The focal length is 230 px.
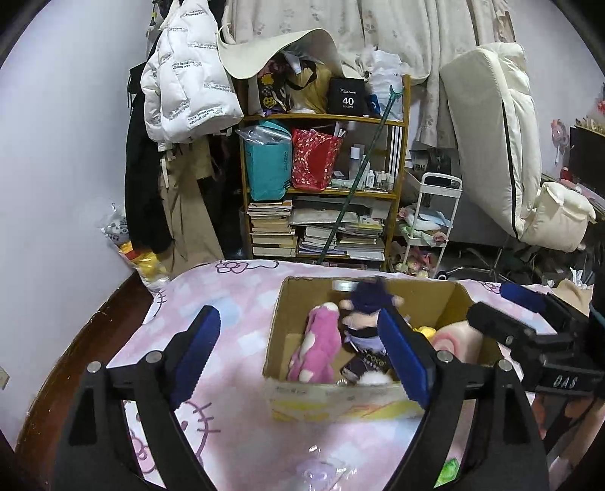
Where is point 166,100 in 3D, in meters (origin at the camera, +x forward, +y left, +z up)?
(0.507, 0.395, 0.433)

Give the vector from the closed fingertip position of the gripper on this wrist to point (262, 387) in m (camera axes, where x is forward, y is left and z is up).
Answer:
(0.120, 0.046, -0.141)

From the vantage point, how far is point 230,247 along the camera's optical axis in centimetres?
113.3

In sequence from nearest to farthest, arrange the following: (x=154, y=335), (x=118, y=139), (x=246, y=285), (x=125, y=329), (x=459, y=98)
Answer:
(x=154, y=335) < (x=246, y=285) < (x=459, y=98) < (x=118, y=139) < (x=125, y=329)

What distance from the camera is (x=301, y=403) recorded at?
0.572ft

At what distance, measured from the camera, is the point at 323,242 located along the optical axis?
3.548 ft

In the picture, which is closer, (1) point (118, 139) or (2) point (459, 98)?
(2) point (459, 98)

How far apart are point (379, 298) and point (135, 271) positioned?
47.97 inches

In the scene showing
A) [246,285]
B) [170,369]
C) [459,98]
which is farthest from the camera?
[459,98]

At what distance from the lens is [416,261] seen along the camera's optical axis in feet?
3.591

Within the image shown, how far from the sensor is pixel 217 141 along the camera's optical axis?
980mm

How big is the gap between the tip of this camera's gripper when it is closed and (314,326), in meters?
0.129

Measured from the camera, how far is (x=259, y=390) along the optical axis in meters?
0.246

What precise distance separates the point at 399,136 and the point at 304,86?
0.456 m

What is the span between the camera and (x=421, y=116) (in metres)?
0.951

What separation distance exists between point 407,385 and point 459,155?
121.2 cm

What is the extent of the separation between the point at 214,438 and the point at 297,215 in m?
0.952

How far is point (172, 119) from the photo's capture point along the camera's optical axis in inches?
21.60

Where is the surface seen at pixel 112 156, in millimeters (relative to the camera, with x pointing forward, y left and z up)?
(730, 833, 400)

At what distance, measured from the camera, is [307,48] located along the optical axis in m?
0.709

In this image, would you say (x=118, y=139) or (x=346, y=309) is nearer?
(x=346, y=309)

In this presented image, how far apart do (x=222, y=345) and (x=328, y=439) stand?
0.200 meters

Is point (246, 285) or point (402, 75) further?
point (402, 75)

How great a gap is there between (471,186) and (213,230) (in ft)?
3.916

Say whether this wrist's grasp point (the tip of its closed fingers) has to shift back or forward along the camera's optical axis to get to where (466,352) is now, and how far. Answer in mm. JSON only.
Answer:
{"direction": "forward", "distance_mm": 42}

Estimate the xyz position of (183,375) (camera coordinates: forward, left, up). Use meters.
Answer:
(0.067, 0.042, -0.047)

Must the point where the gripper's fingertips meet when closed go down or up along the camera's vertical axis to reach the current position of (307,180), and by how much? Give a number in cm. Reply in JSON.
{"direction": "up", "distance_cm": 30.9}
